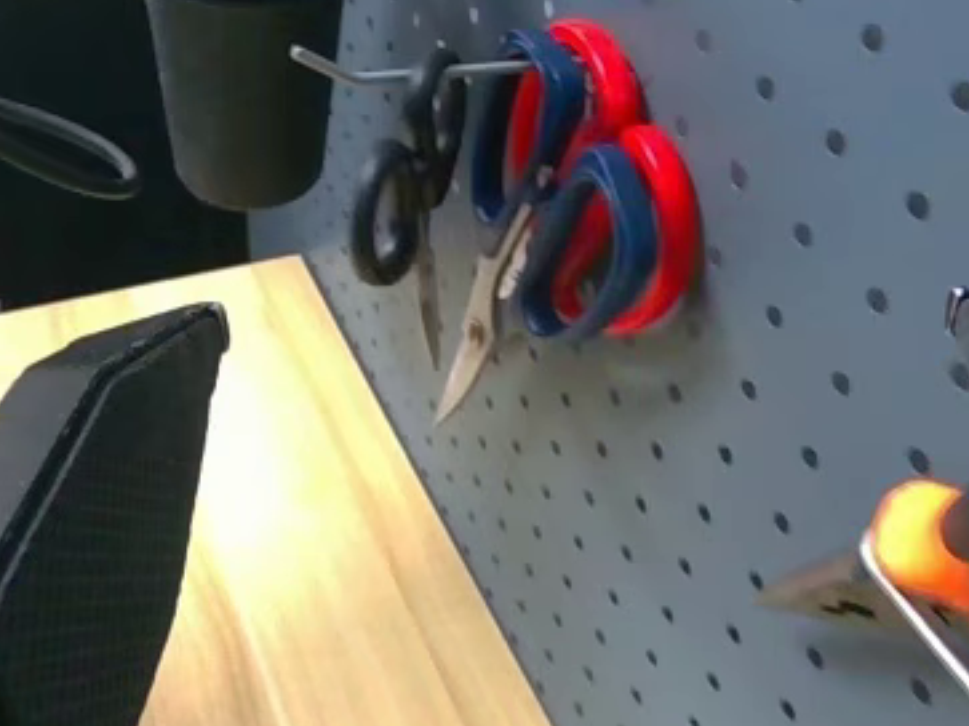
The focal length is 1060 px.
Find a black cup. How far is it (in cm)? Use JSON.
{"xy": [244, 110], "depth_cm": 37.3}
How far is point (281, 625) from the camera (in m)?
0.45
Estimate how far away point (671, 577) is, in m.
0.31
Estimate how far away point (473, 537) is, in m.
0.46
